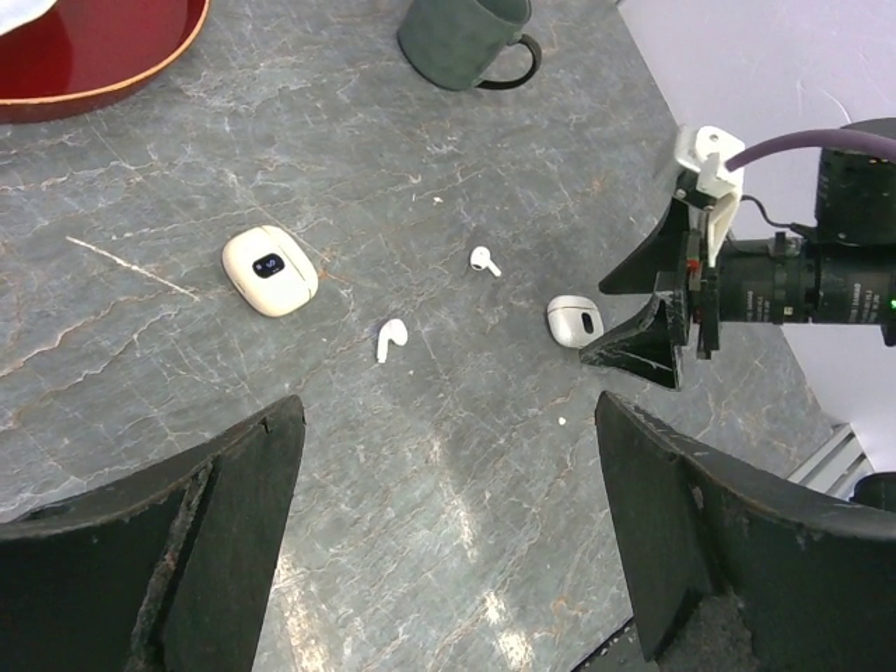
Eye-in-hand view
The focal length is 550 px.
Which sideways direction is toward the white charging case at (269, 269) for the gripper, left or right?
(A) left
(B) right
A

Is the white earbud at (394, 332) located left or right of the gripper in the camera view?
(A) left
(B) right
A

